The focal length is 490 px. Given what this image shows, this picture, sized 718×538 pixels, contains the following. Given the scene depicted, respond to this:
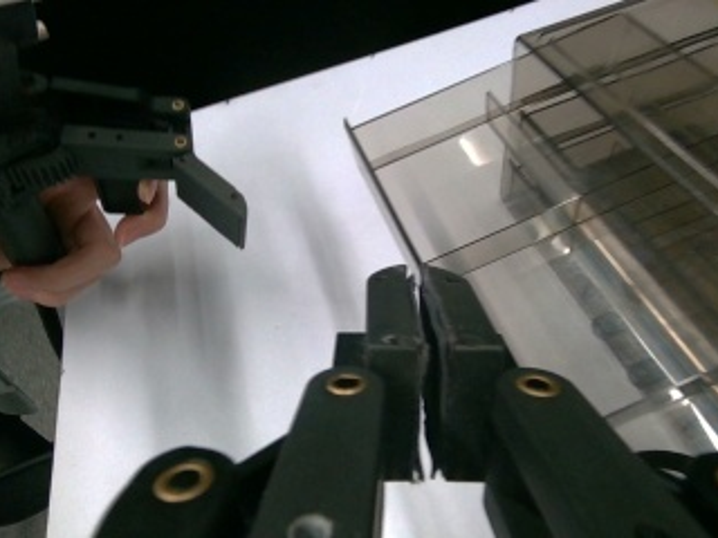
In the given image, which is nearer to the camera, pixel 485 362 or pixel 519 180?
pixel 485 362

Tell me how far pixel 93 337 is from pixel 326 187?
6.77 inches

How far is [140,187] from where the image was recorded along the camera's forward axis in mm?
221

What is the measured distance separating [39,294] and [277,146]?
0.188 meters

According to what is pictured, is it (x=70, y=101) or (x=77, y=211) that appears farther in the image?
(x=77, y=211)

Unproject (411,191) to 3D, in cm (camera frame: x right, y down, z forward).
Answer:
(3.4, -5.0, 31.4)

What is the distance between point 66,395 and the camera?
0.891 ft

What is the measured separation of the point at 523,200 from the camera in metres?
0.267

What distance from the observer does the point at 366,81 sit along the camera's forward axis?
1.283ft

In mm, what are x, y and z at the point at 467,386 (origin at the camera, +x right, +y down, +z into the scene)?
(16, 17, 72)

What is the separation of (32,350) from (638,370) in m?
1.208

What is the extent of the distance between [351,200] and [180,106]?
0.416 ft

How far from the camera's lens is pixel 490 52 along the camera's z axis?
38.6 cm

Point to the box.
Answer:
(649, 225)

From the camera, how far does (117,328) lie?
0.959ft

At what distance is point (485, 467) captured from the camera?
0.243ft

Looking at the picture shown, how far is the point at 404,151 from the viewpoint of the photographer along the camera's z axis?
232mm

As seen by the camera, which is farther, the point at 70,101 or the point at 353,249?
the point at 353,249
